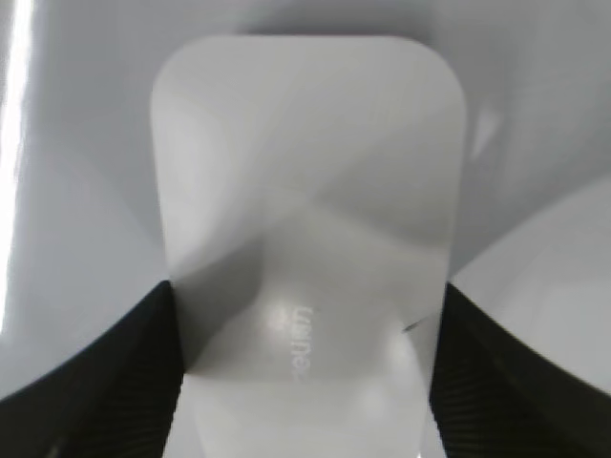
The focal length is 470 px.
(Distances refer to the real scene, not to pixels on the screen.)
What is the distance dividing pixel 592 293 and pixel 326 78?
0.324 feet

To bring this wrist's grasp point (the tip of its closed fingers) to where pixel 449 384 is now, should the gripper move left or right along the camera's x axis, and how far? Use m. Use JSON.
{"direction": "right", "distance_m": 0.030}

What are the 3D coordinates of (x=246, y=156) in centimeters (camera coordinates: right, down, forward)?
(-1.2, -1.1, 9.5)

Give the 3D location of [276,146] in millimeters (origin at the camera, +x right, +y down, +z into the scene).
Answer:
(-6, -13, 94)

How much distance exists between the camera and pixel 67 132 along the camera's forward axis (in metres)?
0.117

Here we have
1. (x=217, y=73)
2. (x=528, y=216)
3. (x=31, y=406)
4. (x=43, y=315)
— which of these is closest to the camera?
(x=31, y=406)

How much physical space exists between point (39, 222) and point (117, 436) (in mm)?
77

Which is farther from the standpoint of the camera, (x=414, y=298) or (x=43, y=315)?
(x=43, y=315)

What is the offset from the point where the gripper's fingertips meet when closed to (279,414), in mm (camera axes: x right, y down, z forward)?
(-6, 27, 1)

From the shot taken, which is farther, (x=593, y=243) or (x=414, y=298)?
(x=593, y=243)

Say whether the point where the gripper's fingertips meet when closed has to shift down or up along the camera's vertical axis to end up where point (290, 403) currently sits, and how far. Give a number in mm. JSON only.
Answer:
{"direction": "down", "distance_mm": 23}

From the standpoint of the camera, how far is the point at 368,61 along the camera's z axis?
88 mm

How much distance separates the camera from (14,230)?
0.132m

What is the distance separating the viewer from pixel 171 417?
104 millimetres

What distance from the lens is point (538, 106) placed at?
10.7 cm

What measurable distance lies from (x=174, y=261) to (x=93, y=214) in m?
0.038

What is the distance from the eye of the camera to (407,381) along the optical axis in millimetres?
114

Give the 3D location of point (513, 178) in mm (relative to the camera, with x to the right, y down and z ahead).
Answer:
(51, -8, 116)

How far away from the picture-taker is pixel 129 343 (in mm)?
87

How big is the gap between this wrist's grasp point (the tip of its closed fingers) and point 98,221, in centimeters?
6.1

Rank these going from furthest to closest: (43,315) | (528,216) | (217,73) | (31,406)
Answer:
(43,315) > (528,216) > (217,73) > (31,406)

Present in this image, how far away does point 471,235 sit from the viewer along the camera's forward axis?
0.125 meters

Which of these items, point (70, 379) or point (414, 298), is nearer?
point (70, 379)

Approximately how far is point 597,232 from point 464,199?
1.41 inches

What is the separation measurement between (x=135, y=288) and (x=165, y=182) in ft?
0.177

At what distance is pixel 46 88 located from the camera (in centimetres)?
11.2

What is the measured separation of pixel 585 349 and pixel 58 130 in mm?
159
